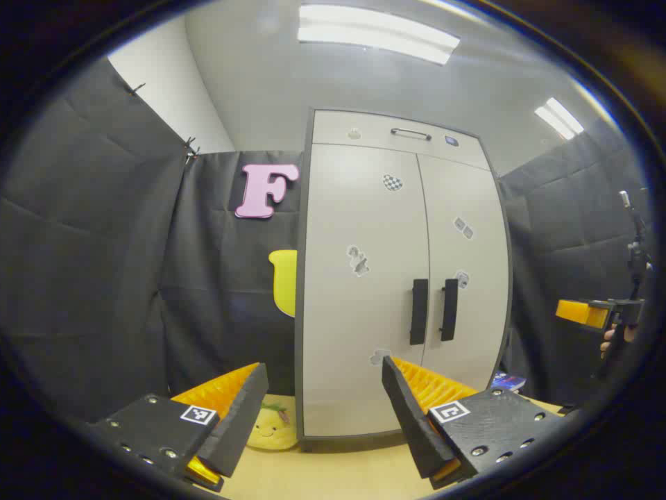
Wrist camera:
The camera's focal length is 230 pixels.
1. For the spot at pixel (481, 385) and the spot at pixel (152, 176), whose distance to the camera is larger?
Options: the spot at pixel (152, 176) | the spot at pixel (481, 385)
the spot at pixel (152, 176)
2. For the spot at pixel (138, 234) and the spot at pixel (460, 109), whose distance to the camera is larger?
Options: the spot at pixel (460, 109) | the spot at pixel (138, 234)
the spot at pixel (460, 109)
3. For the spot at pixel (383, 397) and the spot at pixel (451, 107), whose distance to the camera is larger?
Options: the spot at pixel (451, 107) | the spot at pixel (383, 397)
the spot at pixel (451, 107)
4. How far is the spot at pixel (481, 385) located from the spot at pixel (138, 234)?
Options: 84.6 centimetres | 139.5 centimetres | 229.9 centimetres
139.5 centimetres
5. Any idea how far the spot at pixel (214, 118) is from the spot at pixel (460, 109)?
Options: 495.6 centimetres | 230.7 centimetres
230.7 centimetres
